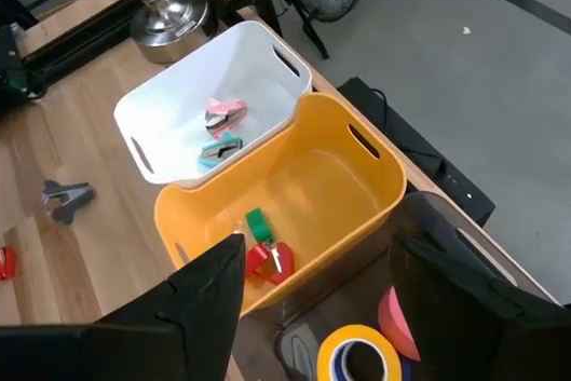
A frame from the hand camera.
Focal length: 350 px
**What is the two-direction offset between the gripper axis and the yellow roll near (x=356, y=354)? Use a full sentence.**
Aligning the claw with the yellow roll near (x=356, y=354) in the end effector's frame takes 0.043 m to the right and 0.166 m down.

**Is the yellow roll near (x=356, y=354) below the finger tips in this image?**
Yes.

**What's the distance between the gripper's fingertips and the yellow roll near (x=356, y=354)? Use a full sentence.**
The distance from the fingertips to the yellow roll near (x=356, y=354) is 0.206 m.

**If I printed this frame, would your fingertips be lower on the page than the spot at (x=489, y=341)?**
No.

